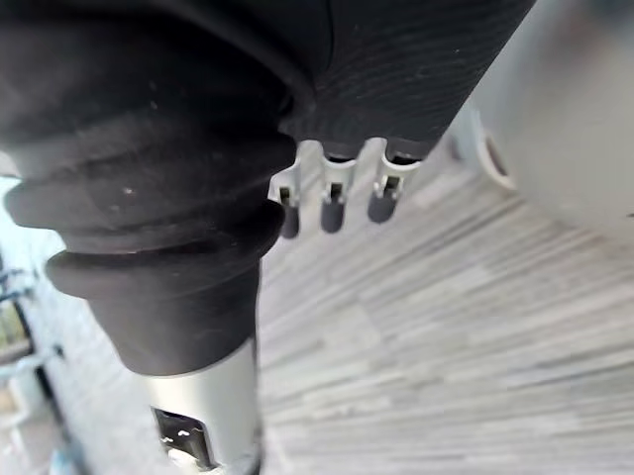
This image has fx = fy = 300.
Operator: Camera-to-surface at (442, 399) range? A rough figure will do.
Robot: 652 millimeters
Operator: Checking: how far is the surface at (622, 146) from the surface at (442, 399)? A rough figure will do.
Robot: 626 millimeters
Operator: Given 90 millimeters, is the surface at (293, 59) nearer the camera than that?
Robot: yes
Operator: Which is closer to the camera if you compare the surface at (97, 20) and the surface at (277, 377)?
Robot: the surface at (97, 20)
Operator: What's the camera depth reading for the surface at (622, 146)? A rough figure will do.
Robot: 173 millimeters
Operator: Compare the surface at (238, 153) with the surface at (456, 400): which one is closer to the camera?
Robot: the surface at (238, 153)
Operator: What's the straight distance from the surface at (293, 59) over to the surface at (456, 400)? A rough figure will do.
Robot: 746 millimeters
